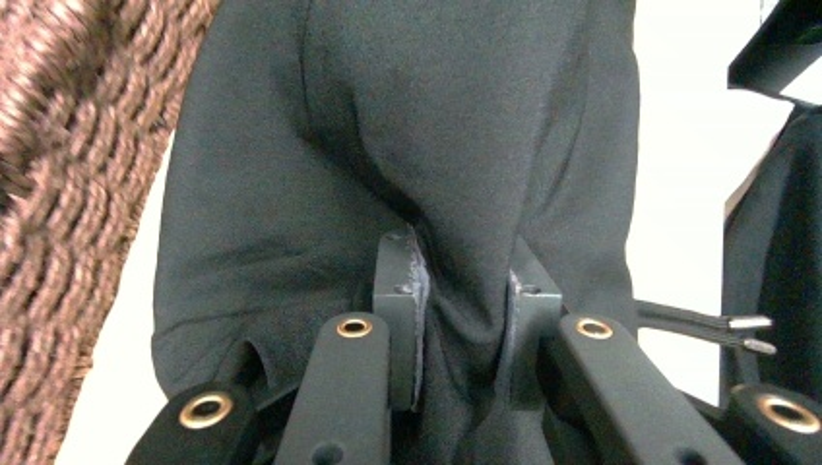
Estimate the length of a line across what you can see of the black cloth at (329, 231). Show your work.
Physical size ~ 15.5 cm
Edge pixels: (161, 231), (627, 231)
Apparent size = 627 - 161 = 466 px
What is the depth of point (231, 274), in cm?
13.7
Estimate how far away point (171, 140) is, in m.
0.184
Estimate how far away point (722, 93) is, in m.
0.198
